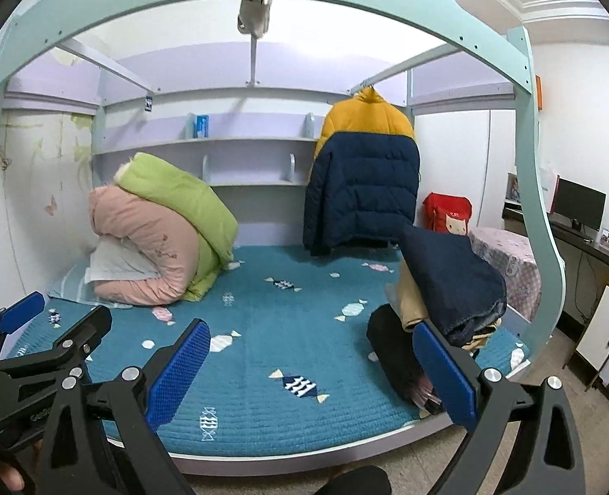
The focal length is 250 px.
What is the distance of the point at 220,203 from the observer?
107.9 cm

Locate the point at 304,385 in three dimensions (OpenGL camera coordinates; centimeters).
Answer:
(-0.2, -34.4, -57.1)

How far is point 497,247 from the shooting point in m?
0.844

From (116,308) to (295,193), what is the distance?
1065 mm

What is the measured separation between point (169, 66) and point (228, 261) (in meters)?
1.111

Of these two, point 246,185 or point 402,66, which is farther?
point 246,185

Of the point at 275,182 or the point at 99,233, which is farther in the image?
the point at 275,182

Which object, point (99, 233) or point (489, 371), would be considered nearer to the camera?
point (489, 371)

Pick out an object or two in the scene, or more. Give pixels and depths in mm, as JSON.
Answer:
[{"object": "dark navy denim garment", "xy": [450, 279], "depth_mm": 475}, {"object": "yellow-and-navy puffer jacket", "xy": [364, 180], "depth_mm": 1114}, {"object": "black garment", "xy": [392, 349], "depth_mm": 546}, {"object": "tan garment", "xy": [409, 304], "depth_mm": 520}]

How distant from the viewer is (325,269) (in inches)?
47.34

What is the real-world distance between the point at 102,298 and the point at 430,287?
1.115 m

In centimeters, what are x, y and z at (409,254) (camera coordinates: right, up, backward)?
(24.5, -1.7, -56.0)

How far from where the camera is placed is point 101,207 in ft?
2.413

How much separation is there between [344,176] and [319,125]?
342 millimetres

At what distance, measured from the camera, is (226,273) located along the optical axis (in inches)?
43.60

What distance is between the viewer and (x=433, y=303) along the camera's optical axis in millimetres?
456

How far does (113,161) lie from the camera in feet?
3.564

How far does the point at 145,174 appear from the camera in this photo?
0.837 m
